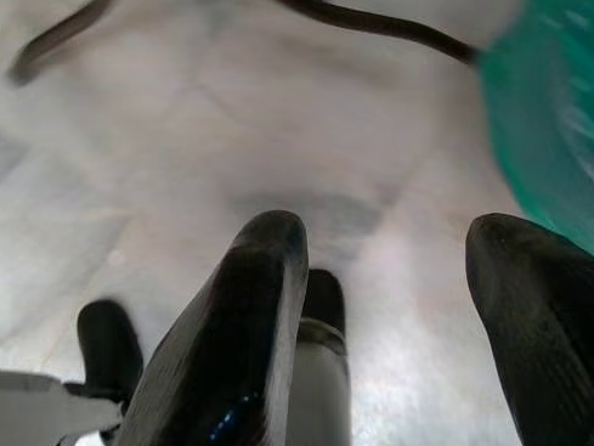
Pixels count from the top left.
> how far away is the floor at pixel (228, 128) from the camera in this shot
1. 661 millimeters
2. 445 millimeters
1
> Tell me how far into the scene the green bin at pixel (593, 116) sits, measured from the camera.
1. 215 millimeters
2. 132 millimeters
3. 80 millimeters
4. 353 millimeters
4
> What's the distance from my viewpoint to the spot at pixel (266, 190)?
1. 946 millimeters
2. 652 millimeters
2
> How far is the spot at pixel (58, 299) from the floor at pixel (228, 128)?
1. 323 millimeters
2. 1314 millimeters
3. 160 millimeters
4. 652 millimeters
1
> what is distance of the spot at pixel (58, 299) to the camera
1. 355 millimeters
2. 669 millimeters
2
> Tell me how far into the scene the spot at pixel (552, 253) sits, measured from the camera.
1. 114 millimeters
2. 73 millimeters
3. 178 millimeters
4. 47 millimeters
2
> Depth reading at the spot at pixel (107, 240)?
1. 434 millimeters
2. 666 millimeters
3. 184 millimeters
4. 283 millimeters
2
> What's the depth of the spot at pixel (151, 233) in this frame?
1. 1012 millimeters
2. 431 millimeters
3. 661 millimeters
4. 1551 millimeters
3
